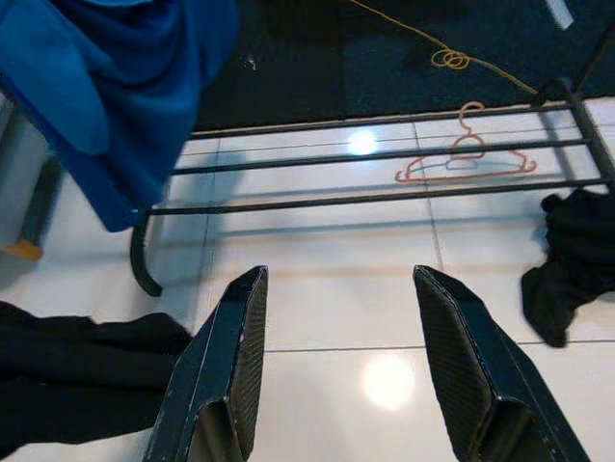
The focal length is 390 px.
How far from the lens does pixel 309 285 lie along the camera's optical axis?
88.2 cm

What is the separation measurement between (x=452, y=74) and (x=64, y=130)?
108.9 cm

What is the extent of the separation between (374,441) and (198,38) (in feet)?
2.469

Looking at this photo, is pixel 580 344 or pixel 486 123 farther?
pixel 486 123

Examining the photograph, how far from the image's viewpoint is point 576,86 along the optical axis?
2.879 feet

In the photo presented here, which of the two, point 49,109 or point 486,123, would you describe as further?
point 486,123

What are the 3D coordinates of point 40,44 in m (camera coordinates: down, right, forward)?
(-0.153, -0.220, 0.314)

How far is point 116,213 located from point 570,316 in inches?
33.40

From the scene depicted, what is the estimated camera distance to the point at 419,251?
899mm

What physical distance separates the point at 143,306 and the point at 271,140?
1.810ft

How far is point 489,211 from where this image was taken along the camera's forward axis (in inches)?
36.63

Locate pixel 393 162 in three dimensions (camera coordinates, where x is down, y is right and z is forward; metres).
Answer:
(-0.182, 0.229, 1.016)

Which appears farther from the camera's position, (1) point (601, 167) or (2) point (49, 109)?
(1) point (601, 167)

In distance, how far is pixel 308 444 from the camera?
2.470 ft

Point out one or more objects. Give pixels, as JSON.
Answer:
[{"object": "pink hanger", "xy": [467, 177]}]

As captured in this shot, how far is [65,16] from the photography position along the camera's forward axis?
1.073ft

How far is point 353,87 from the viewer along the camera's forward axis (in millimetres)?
1149

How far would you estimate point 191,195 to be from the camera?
1020mm
